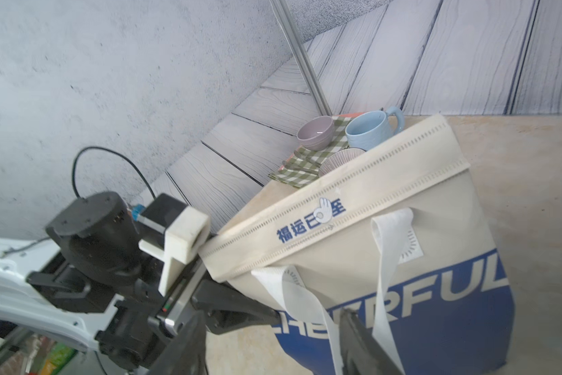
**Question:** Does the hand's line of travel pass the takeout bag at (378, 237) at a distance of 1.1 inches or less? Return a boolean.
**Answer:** false

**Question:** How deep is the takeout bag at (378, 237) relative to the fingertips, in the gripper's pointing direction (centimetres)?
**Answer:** 6

